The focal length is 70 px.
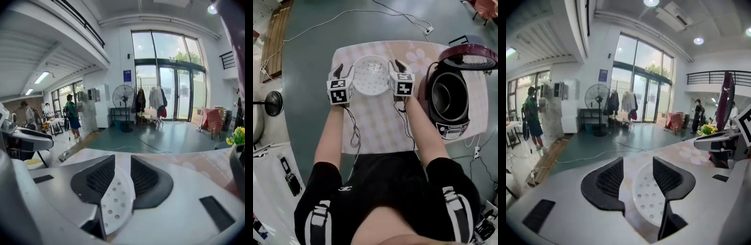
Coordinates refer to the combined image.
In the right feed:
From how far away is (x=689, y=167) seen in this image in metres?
0.232

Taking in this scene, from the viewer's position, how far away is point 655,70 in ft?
10.282

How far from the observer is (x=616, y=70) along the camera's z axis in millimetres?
2614

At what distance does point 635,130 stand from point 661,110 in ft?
7.450

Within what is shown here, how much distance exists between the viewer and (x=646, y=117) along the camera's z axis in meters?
3.706

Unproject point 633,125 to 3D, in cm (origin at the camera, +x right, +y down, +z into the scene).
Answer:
(21.1, 13.2, 305.3)

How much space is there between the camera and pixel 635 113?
2.916m

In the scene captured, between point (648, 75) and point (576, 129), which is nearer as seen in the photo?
point (576, 129)

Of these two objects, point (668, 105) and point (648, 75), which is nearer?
point (648, 75)

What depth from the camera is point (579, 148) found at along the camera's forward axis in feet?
4.525

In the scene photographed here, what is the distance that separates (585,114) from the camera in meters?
2.370

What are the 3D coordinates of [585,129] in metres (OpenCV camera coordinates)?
(-1.452, 0.234, 2.311)

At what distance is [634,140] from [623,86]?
2.270m

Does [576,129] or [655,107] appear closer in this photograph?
[576,129]

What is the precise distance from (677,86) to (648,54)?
7.982ft

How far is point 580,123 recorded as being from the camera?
90.03 inches

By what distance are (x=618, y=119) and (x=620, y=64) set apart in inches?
90.57
